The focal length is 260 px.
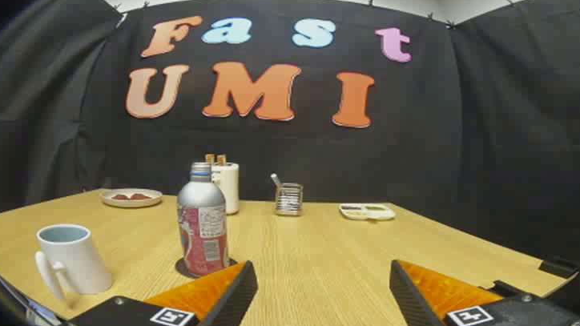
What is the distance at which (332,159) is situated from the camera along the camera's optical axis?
0.979 meters

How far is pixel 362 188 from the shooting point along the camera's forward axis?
3.227 ft

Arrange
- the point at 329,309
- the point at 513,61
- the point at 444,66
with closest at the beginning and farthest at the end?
the point at 329,309, the point at 513,61, the point at 444,66

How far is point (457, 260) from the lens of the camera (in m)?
0.368

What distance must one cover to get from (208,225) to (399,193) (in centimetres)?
86.9

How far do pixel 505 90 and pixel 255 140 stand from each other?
1065 millimetres

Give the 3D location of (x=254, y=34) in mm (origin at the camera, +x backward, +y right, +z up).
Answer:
(-971, -168, 633)

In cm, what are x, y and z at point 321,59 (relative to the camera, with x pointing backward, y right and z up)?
(-98.1, 12.1, 49.0)

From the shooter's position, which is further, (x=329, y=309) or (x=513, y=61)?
(x=513, y=61)

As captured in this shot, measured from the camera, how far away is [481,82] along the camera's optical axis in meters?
0.863

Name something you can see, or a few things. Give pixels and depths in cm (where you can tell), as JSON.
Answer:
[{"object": "silver bottle", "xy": [202, 220], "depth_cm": 31.7}, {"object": "dark round coaster", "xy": [183, 268], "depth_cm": 34.9}, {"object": "small glass jar", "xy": [288, 199]}, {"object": "white canister", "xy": [227, 184], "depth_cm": 75.9}, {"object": "wooden table", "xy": [310, 276], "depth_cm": 35.5}, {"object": "white divided dish", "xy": [367, 211], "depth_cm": 77.1}]

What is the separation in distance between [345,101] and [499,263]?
33.26 inches

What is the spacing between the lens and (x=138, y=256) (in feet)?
1.182

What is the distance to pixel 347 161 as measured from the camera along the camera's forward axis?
38.66 inches

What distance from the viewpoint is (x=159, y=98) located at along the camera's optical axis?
0.951 metres

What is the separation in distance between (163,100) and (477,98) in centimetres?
135.9

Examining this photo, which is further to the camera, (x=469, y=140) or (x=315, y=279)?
(x=469, y=140)

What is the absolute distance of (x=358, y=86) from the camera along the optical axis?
0.986 meters
